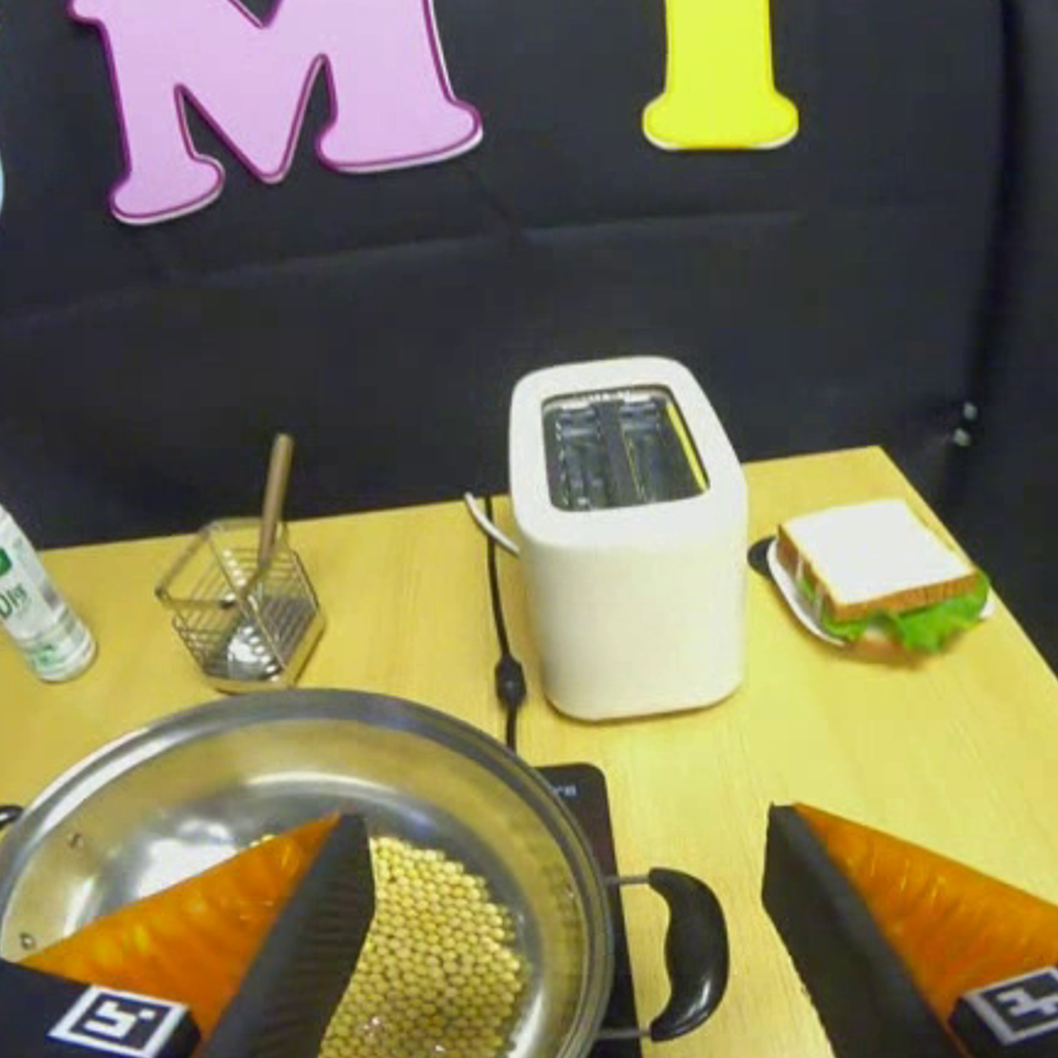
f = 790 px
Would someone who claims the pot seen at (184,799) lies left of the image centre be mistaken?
no
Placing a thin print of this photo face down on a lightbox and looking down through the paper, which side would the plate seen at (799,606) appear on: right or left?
left
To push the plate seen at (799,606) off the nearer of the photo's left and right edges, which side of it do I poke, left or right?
left
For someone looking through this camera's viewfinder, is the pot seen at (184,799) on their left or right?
left
